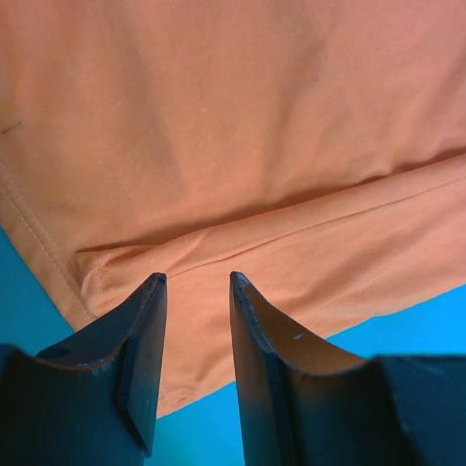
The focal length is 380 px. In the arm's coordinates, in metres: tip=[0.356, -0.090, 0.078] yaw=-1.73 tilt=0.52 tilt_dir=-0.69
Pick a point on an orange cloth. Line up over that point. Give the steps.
Orange cloth: at (304, 146)
Where the gripper would land: (167, 226)
Offset right in the image ≈ 0.075 m
Offset up in the image ≈ 0.037 m
Image right, in the arm's axes = (cos(yaw), sin(yaw)) = (cos(-1.73), sin(-1.73)) = (-0.159, -0.987)
Image up, in the arm's axes = (-sin(yaw), cos(yaw)) = (0.987, -0.159)
Move = offset right * image right + offset up * image up = 0.075 * (-0.159, -0.987) + 0.037 * (0.987, -0.159) = (0.025, -0.080) m
Target = tip + move = (0.356, -0.090) + (0.025, -0.080) = (0.381, -0.170) m
Distance to move = sqrt(0.025^2 + (-0.080)^2) = 0.084 m
Lined up already (within 0.02 m)? 0.084 >= 0.02, so no
